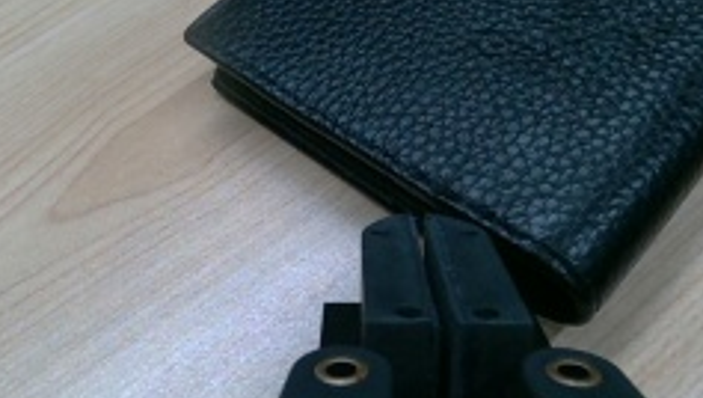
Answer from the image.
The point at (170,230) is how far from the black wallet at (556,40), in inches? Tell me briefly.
The distance is about 3.2 inches.
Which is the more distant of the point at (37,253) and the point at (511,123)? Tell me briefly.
The more distant is the point at (37,253).
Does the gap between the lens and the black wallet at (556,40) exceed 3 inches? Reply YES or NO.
YES.
